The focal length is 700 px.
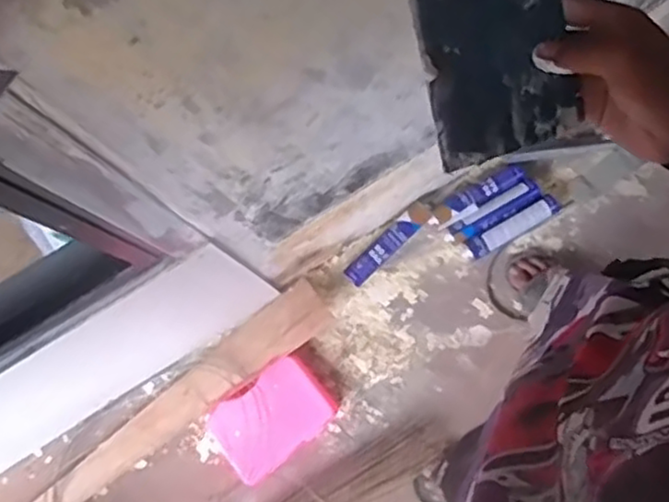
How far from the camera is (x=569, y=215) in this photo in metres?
1.47

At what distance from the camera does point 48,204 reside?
2.068 ft

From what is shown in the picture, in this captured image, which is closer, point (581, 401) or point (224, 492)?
point (581, 401)

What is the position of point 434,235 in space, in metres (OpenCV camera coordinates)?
(0.214, -0.035, 1.461)

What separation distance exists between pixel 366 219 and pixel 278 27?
78.9cm

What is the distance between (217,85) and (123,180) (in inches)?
5.16

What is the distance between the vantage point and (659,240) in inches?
56.21

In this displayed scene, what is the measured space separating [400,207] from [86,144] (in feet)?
2.87

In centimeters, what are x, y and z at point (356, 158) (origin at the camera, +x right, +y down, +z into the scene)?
(3.4, -13.6, 101.7)

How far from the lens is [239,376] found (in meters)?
1.38

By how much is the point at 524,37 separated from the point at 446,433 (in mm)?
1076

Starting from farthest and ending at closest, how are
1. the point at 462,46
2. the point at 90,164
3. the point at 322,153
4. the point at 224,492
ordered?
the point at 224,492 → the point at 322,153 → the point at 90,164 → the point at 462,46

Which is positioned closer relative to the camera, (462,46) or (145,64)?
(462,46)

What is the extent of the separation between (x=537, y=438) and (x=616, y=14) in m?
0.28

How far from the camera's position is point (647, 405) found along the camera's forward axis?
354 mm

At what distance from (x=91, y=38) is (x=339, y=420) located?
3.477ft

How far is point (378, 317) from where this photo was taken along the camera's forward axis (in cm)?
145.1

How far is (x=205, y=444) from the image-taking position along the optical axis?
142.0 centimetres

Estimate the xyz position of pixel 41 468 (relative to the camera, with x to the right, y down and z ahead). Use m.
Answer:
(-0.568, 0.422, 1.456)

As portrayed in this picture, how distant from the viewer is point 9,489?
4.729 ft

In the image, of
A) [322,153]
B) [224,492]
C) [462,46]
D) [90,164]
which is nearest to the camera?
[462,46]

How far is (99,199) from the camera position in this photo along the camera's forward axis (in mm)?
670
